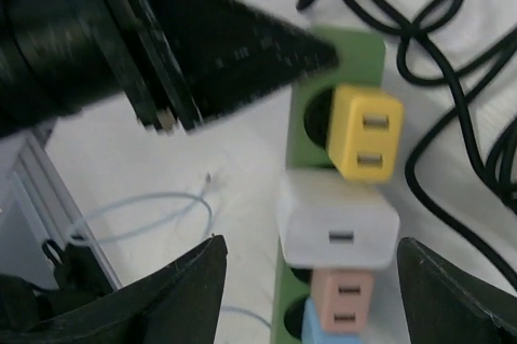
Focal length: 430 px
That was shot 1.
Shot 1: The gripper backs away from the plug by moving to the left.
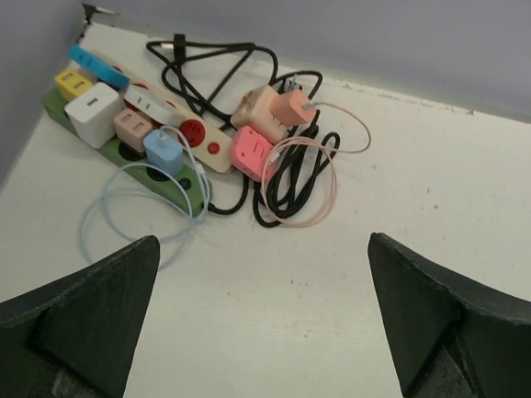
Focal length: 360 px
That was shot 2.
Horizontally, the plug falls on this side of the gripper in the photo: left
